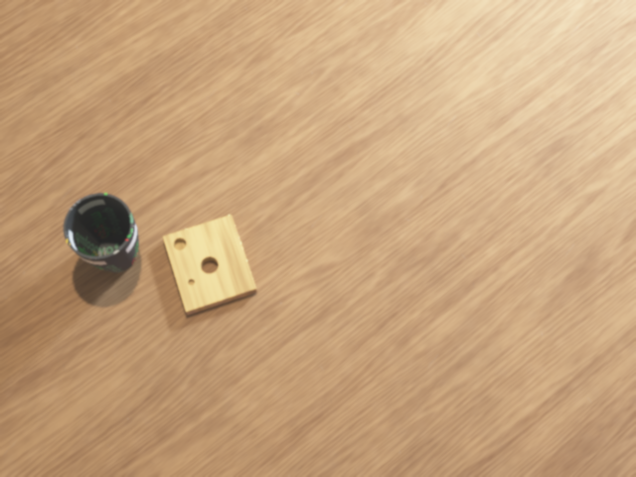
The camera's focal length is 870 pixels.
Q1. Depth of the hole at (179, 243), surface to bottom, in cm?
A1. 0.8 cm

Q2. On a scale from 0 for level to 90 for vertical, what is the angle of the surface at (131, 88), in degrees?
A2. 0°

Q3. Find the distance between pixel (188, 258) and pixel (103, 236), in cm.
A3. 8.2 cm

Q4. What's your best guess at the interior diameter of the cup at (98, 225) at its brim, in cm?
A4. 5.4 cm

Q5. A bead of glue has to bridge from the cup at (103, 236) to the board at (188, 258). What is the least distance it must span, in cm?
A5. 2.2 cm

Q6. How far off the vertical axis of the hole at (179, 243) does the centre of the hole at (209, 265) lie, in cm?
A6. 3.4 cm

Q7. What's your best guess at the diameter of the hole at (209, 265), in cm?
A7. 1.6 cm

